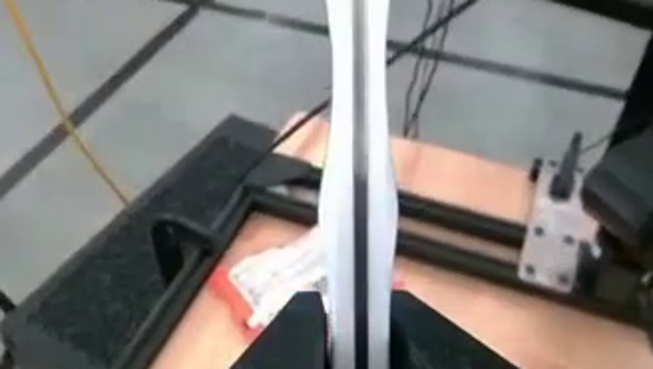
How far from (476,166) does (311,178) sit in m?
0.197

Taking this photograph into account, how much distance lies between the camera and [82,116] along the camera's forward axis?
2263mm

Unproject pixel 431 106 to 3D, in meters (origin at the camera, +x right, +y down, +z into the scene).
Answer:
(0.356, -0.268, 2.266)

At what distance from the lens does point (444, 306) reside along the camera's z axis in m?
0.620

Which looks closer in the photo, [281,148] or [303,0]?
[281,148]

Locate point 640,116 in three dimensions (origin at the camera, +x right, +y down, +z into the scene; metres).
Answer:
(0.399, -0.086, 0.850)

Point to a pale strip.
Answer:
(355,72)

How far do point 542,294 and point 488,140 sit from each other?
61.41 inches

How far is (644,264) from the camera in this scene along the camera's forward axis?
58.2 cm

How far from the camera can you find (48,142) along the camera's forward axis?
214.9cm

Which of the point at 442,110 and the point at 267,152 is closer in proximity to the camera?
the point at 267,152

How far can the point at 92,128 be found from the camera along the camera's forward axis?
2209 millimetres

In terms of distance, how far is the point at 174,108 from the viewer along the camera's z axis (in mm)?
2302

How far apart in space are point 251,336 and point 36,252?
56.29 inches

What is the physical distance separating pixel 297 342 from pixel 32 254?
1905 millimetres

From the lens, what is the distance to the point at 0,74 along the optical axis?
2451mm

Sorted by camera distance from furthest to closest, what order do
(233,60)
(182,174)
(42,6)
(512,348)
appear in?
(42,6) → (233,60) → (182,174) → (512,348)

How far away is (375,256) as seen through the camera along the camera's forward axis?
86mm
